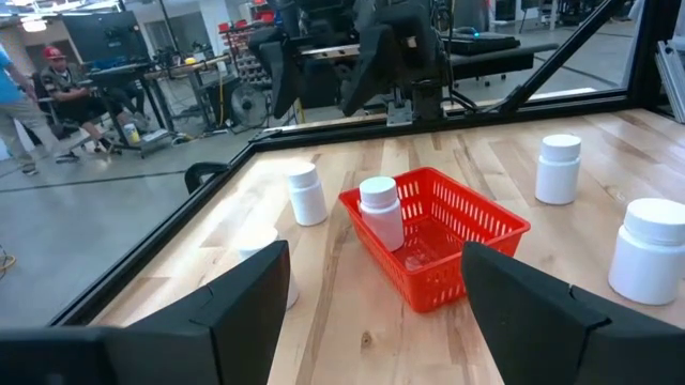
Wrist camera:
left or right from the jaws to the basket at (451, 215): right
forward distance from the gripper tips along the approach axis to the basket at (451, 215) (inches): 9.3
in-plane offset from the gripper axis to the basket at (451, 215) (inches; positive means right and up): 3.9, -3.4
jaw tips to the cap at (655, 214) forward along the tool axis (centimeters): 11.8
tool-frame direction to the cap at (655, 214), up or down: down
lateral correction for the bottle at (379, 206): right
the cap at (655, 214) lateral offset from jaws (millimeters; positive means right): 199
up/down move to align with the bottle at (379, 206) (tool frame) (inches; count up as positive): -2.6
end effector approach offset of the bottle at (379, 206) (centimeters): 20.9
